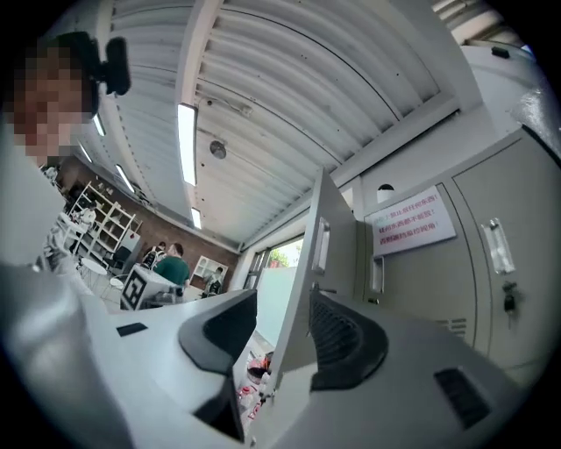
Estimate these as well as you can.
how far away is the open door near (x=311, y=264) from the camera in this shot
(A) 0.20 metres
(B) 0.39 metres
A

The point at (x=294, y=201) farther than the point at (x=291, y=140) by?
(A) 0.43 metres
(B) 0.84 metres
B

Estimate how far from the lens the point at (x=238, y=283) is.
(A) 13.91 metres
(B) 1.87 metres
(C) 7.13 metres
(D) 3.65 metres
D

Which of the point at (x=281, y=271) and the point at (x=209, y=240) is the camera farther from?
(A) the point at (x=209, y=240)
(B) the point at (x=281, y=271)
A

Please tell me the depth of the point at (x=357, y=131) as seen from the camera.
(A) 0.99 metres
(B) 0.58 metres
A

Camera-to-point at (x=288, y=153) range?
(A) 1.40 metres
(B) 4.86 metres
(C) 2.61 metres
A

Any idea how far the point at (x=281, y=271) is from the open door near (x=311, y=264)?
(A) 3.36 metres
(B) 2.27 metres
B

